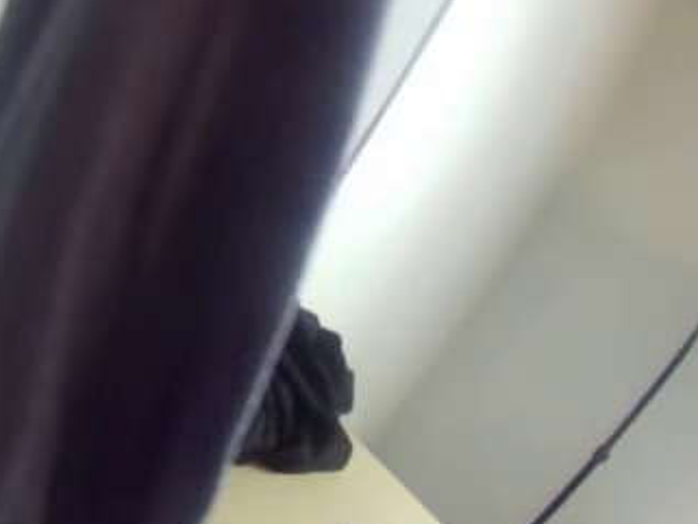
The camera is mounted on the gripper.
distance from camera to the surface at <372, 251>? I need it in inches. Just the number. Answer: 55.1
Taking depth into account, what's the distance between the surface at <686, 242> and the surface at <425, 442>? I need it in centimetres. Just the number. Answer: 87.3
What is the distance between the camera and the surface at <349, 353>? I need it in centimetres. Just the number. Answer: 160.8
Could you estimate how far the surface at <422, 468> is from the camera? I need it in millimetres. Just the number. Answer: 1985
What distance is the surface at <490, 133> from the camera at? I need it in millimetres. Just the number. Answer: 1467
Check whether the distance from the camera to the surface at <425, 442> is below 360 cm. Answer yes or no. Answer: yes
